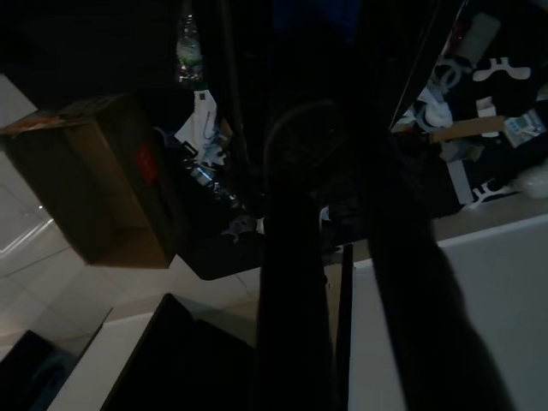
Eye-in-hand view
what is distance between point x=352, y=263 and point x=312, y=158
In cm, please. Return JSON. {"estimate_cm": 79}
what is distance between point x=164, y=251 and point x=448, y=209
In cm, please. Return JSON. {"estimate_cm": 64}
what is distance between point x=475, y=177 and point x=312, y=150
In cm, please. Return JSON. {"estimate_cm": 74}
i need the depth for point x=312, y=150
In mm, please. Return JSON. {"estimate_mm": 64}
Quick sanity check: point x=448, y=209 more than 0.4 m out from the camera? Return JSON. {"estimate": true}
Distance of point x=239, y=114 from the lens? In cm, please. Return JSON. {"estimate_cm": 7}
